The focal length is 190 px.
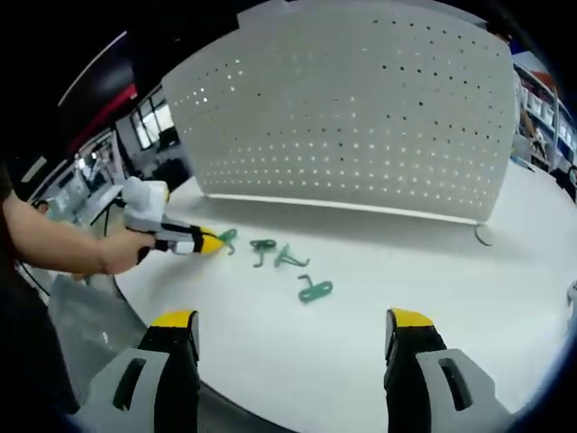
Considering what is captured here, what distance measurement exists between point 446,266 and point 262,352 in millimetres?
284

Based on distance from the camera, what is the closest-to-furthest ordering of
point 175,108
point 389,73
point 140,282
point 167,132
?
point 389,73
point 140,282
point 175,108
point 167,132

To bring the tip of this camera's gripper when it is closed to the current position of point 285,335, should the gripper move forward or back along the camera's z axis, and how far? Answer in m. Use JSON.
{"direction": "forward", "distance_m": 0.072}

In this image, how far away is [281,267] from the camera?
28.3 cm

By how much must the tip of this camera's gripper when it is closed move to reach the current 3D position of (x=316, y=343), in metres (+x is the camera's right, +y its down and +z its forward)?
(0.017, 0.082, 0.058)

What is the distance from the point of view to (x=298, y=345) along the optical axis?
0.19 meters

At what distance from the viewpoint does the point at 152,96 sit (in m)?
3.21

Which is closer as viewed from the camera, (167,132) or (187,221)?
(187,221)

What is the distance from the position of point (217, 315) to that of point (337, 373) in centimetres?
17.5

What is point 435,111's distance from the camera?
18.1cm

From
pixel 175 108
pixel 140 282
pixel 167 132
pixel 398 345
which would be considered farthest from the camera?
pixel 167 132

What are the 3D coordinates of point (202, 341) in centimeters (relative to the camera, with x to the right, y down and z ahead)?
(-12.0, 15.9, 20.0)

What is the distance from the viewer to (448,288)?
0.19 meters

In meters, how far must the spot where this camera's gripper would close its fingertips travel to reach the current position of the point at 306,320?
0.10

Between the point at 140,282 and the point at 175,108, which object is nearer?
the point at 140,282

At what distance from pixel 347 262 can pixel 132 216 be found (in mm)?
321

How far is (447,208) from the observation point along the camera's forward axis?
266 millimetres

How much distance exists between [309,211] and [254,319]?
23.0 centimetres

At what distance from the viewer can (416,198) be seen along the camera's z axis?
287 millimetres

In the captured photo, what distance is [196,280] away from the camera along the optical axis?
11.32 inches

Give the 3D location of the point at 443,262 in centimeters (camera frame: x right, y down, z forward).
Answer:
(23.1, 6.1, 22.0)

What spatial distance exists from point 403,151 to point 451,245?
0.584ft

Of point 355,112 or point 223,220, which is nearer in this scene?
point 355,112

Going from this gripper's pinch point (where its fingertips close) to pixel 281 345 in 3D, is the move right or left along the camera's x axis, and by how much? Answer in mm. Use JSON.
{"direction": "left", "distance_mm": 23}

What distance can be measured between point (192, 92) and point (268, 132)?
0.684 feet

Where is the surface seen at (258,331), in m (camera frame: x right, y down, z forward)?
(-0.042, 0.135, 0.208)

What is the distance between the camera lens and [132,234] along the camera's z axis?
210mm
